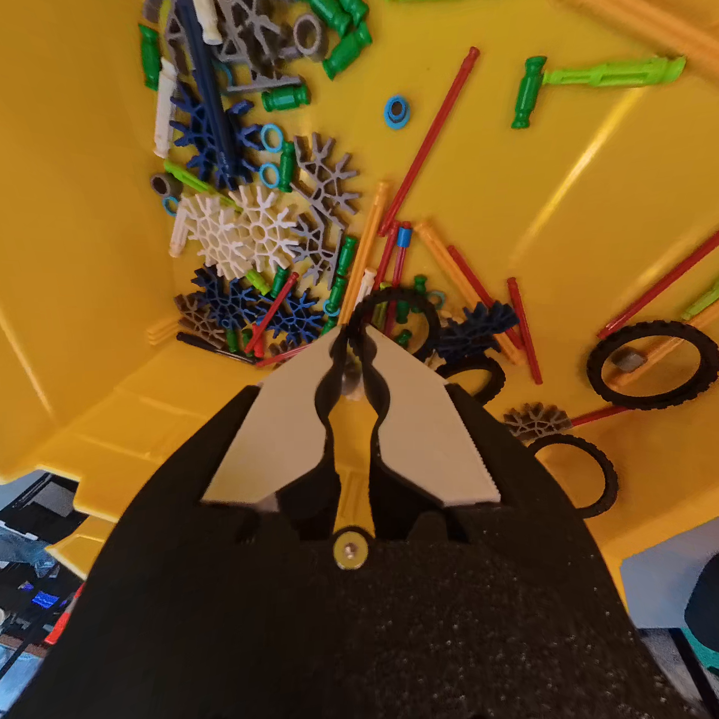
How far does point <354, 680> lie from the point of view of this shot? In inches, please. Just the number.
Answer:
1.5
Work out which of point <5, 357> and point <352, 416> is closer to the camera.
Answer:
point <5, 357>
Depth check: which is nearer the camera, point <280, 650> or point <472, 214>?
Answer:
point <280, 650>
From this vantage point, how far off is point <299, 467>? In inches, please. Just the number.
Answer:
2.8
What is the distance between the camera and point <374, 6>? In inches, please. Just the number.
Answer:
3.8
